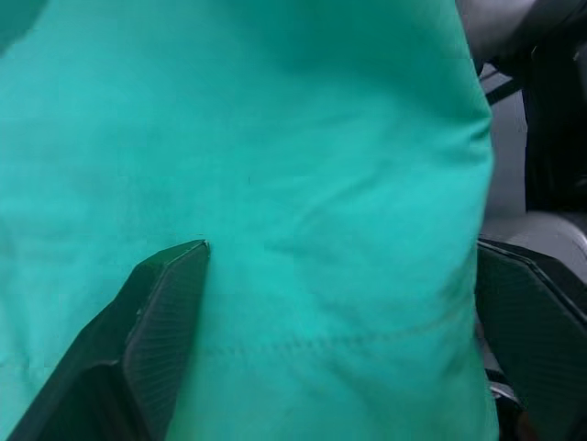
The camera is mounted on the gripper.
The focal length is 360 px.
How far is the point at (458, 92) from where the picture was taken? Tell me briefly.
81 mm.
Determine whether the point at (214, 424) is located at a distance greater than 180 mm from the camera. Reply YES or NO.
NO
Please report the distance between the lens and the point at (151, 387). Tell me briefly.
The depth is 66 mm.
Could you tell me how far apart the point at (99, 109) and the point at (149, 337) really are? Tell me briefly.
Around 71 mm.
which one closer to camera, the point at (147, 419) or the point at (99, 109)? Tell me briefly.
The point at (147, 419) is in front.
